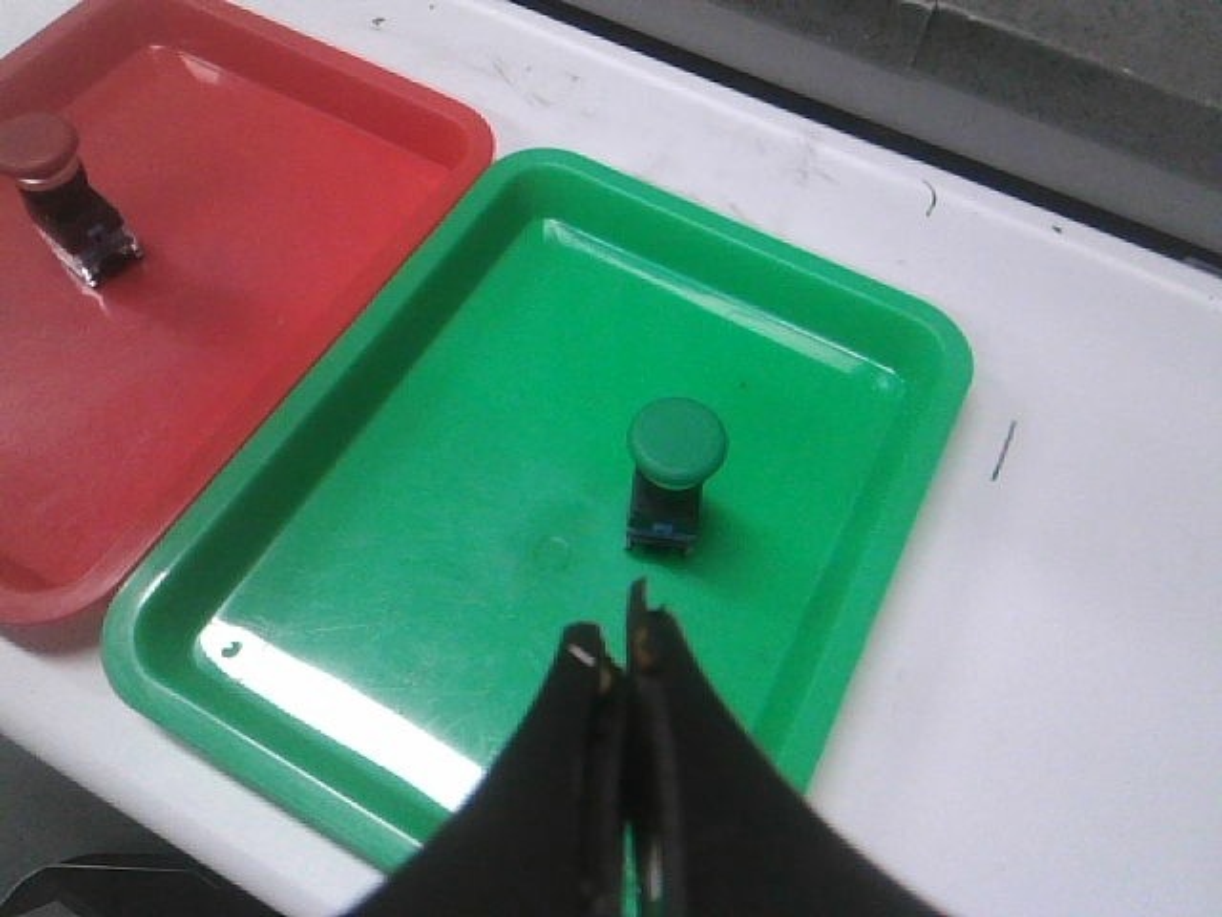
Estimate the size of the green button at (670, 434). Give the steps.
Real size ≈ 3.6 cm
Edge pixels: (643, 408), (710, 474)
Apparent size = √((710 − 643)² + (474 − 408)²) = 94 px
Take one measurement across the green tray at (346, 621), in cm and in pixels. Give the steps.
Real size ≈ 32.7 cm
Edge pixels: (387, 866), (669, 198)
Apparent size = √((669 − 387)² + (866 − 198)²) = 725 px
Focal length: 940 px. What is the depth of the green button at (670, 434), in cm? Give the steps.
Distance = focal length × real size / apparent size = 940 × 3.6 / 94 = 36.0 cm
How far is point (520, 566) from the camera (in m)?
0.402
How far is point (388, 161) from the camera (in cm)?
51.9
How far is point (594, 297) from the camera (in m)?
0.480
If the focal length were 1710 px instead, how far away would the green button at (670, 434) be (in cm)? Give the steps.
Distance = focal length × real size / apparent size = 1710 × 3.6 / 94 = 65.5 cm
